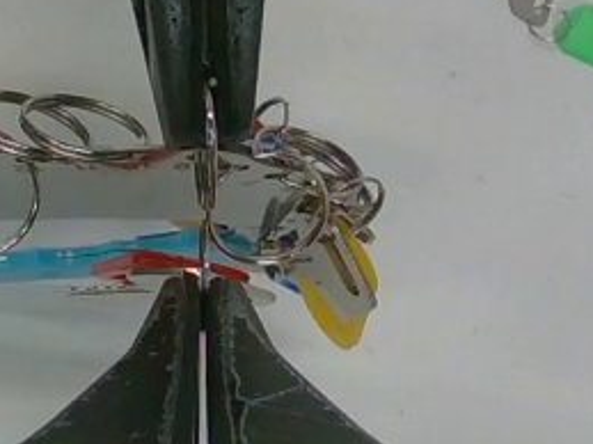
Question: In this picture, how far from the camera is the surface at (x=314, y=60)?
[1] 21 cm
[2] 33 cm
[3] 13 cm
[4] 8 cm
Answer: 2

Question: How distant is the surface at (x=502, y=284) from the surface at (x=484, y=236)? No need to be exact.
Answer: 2 cm

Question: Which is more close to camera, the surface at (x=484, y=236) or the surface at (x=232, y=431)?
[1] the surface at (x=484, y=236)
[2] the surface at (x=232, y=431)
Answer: 2

